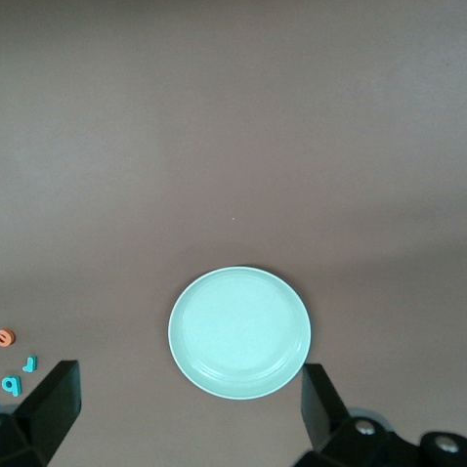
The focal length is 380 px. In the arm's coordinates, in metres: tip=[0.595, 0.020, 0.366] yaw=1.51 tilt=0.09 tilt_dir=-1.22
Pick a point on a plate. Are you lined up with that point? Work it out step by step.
Plate: pixel (239, 324)
Where the gripper would land: (229, 237)
Offset right in the image ≈ 0.014 m
Offset up in the image ≈ -0.127 m
Image right, in the arm's axes = (cos(yaw), sin(yaw)) = (cos(1.51), sin(1.51)) = (0.061, 0.998)
Image up, in the arm's axes = (-sin(yaw), cos(yaw)) = (-0.998, 0.061)
Move = offset right × image right + offset up × image up = 0.014 × (0.061, 0.998) + (-0.127) × (-0.998, 0.061) = (0.128, 0.006) m
New position = tip + move = (0.595, 0.020) + (0.128, 0.006) = (0.723, 0.026) m
Length of the move = √(0.128² + 0.006²) = 0.128 m
Lined up (within 0.02 m)? 0.128 ≥ 0.02, so no
